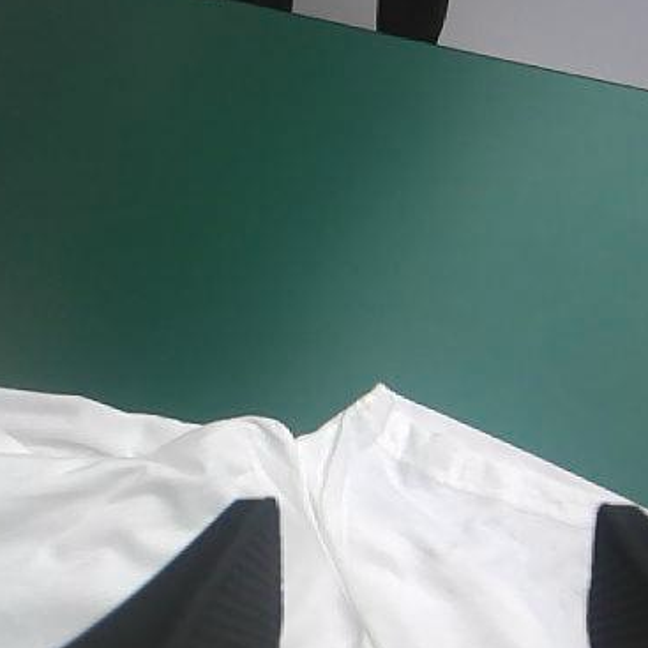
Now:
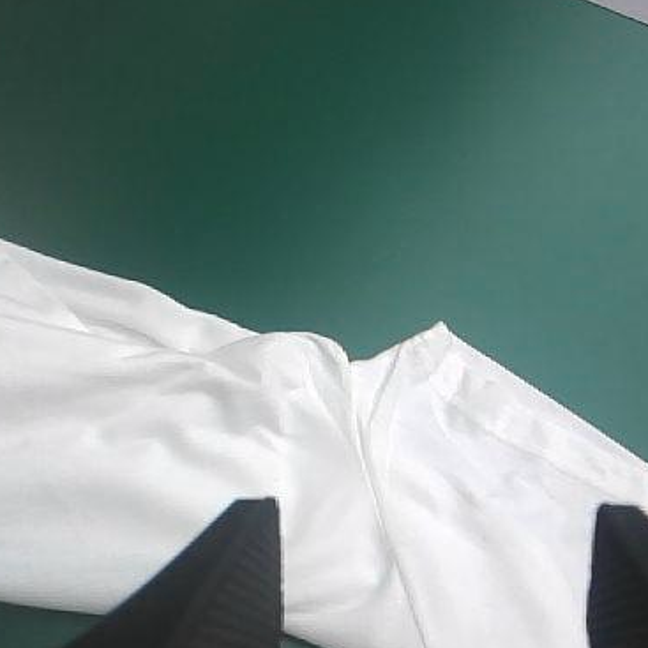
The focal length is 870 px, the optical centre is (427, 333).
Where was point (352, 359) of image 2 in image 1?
[296, 435]
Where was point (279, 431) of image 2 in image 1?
hidden
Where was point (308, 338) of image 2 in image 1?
[249, 421]
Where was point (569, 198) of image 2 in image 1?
[490, 243]
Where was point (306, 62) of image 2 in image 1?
[217, 156]
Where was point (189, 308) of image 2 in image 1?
[128, 412]
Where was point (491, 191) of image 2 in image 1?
[414, 249]
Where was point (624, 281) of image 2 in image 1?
[554, 314]
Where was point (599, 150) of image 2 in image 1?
[513, 193]
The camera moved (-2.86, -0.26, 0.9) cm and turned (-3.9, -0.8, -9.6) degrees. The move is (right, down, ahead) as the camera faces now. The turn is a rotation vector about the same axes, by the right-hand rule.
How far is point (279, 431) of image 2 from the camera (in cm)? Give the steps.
Same point in image 1: hidden, so can't triangulate
Estimated depth ≈ 43.1 cm
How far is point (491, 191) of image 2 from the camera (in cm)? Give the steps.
Same point in image 1: (414, 249)
Lens distortion: small
With the camera's turn undone = (414, 249) rotated by (3.9, 0.8, 9.6) degrees = (445, 189)
Disparity in x = 445 - 491 = -46 px
Pixels from centre = 445 - 427 = 18 px
Depth = (focal length * move right - pixels from centre * move ahead) / disparity = (870 * (-2.86) - 18 * 0.9) / (-46) = (-2488.2 - 16.2) / (-46) = -2504.4 / (-46) = 54.4 cm
